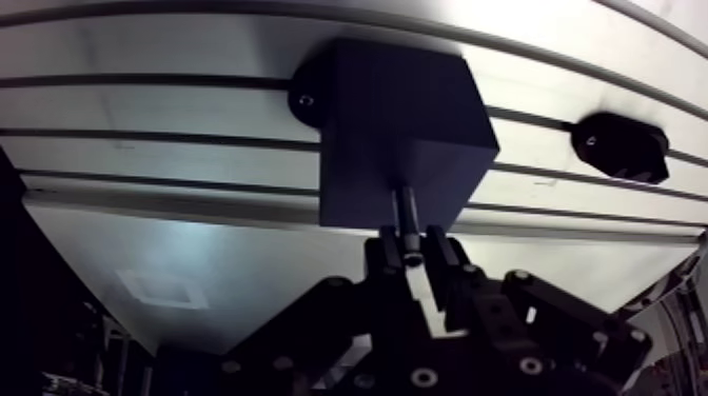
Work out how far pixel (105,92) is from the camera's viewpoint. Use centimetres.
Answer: 22.2 cm.
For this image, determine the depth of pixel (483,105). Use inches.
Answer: 7.3 in.
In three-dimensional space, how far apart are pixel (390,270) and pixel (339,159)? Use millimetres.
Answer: 60 mm.
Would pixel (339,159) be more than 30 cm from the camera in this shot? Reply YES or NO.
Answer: NO.
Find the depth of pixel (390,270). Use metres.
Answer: 0.136 m.
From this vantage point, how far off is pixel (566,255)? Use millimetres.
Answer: 381 mm.
